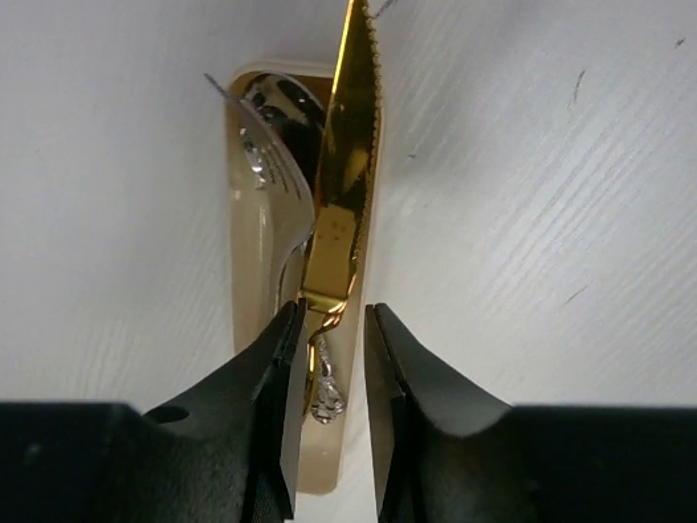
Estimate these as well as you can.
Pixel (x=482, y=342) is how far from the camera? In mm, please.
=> Roughly 219 mm.
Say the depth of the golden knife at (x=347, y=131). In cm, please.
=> Around 14.5 cm.
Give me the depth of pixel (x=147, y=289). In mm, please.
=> It's 224 mm away.
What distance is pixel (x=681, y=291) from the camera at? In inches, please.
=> The depth is 7.7 in.
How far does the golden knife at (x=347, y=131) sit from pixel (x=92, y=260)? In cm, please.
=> Approximately 13.5 cm.
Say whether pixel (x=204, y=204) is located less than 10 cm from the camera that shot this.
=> no
